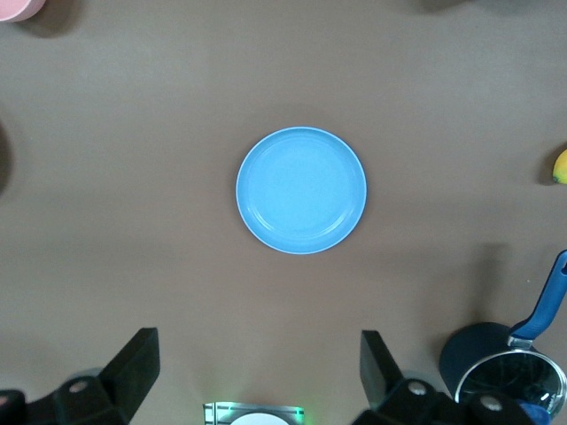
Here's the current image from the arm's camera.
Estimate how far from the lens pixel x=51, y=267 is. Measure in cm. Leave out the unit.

59.0

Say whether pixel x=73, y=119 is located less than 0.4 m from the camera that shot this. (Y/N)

N

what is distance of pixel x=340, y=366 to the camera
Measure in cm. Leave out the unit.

62.5

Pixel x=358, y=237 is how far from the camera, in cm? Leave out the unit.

55.8

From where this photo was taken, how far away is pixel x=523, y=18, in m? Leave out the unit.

0.465

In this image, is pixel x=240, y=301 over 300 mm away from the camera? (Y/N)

Y

